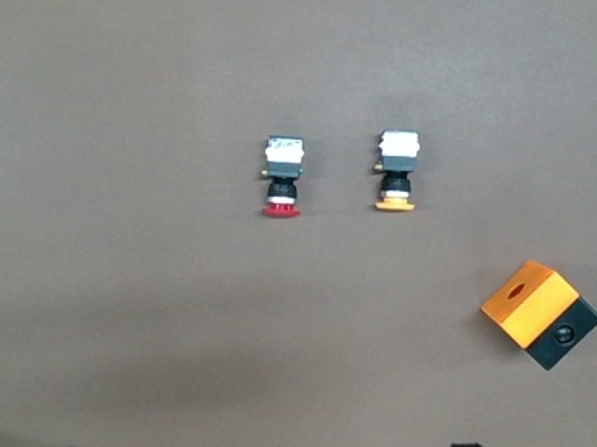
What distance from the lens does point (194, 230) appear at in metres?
0.654

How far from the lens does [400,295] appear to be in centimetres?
65.4

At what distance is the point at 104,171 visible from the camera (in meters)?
0.652

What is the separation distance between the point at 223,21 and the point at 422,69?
205 millimetres

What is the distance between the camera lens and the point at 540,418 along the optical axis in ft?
2.169

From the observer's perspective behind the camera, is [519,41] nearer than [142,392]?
Yes

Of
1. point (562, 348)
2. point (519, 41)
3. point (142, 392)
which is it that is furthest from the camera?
point (142, 392)

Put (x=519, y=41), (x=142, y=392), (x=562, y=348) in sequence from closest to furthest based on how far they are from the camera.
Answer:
(x=562, y=348) < (x=519, y=41) < (x=142, y=392)

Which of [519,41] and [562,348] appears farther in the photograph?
[519,41]

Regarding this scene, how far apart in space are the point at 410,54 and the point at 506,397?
37.1cm

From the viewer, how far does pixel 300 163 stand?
2.021 feet

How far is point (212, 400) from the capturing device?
2.197 feet

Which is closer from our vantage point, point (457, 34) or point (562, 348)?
point (562, 348)

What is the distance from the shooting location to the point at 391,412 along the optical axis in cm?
66.6

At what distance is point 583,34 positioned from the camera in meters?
0.625

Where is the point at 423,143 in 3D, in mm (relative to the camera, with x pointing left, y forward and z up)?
(-128, 639, 81)

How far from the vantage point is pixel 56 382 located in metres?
0.672

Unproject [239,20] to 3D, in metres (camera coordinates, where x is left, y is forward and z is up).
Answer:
(0.058, 0.633, 0.204)

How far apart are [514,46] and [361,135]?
177mm

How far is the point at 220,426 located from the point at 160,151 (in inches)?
11.72

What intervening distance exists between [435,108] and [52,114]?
0.390m

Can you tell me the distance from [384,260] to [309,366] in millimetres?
137

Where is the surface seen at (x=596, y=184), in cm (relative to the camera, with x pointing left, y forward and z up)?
(-30.5, 63.8, 4.0)
